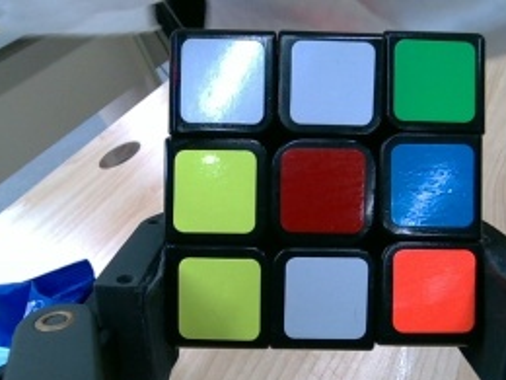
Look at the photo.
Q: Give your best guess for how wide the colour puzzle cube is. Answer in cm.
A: 6.0 centimeters
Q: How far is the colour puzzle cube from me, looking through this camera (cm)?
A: 8.1 centimeters
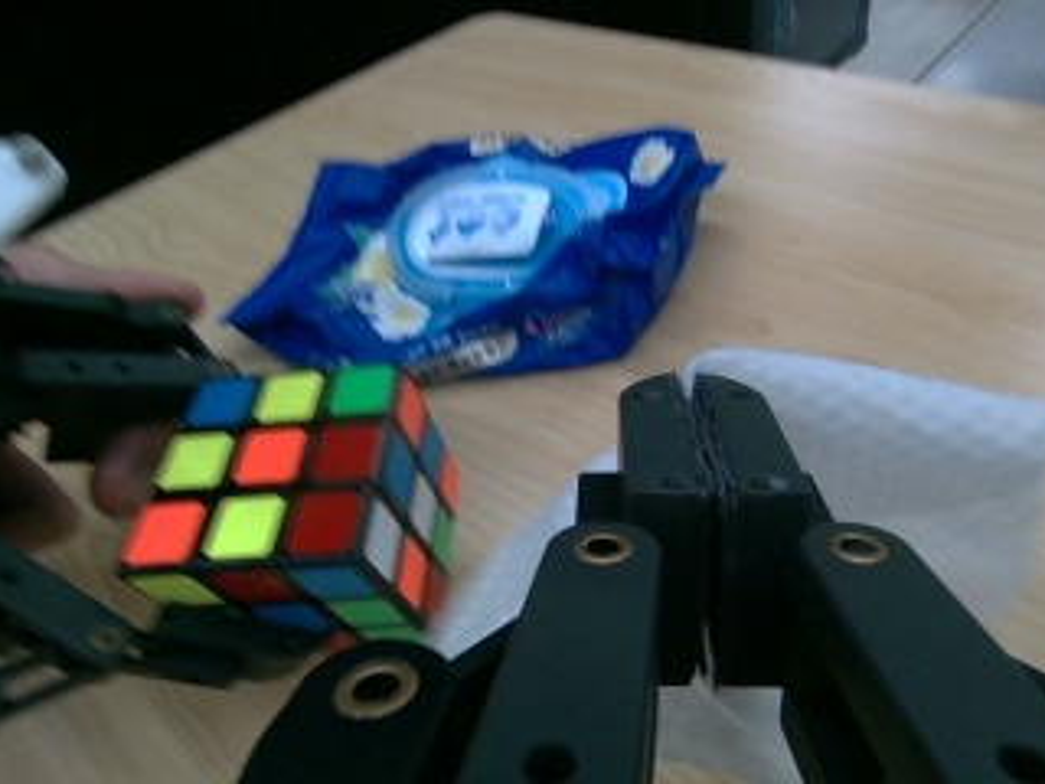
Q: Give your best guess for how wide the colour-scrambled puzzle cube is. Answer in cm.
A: 7.4 centimeters
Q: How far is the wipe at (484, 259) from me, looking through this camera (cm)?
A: 31.6 centimeters
